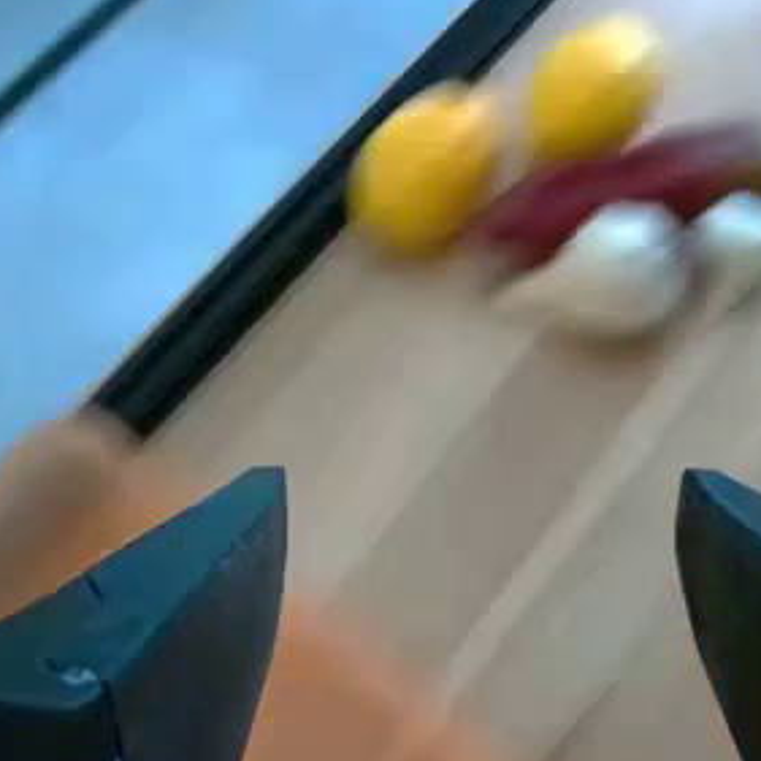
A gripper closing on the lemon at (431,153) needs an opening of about 2.0 inches.
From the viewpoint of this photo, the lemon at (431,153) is 13.4 inches away.
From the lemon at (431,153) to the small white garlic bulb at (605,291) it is 3.4 inches.
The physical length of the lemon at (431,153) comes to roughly 2.9 inches.
